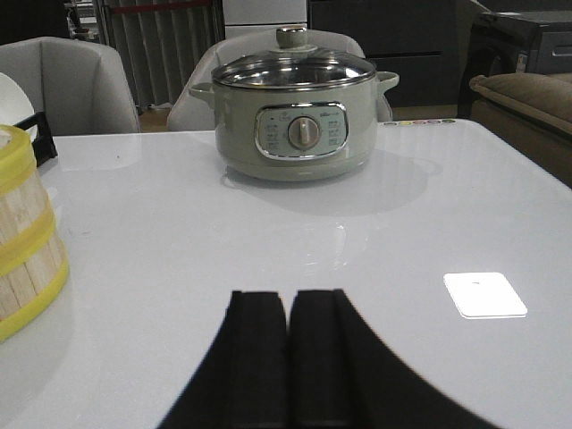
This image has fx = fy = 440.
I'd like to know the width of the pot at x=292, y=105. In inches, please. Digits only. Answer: 9.9
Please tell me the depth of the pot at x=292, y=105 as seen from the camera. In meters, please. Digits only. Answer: 0.545
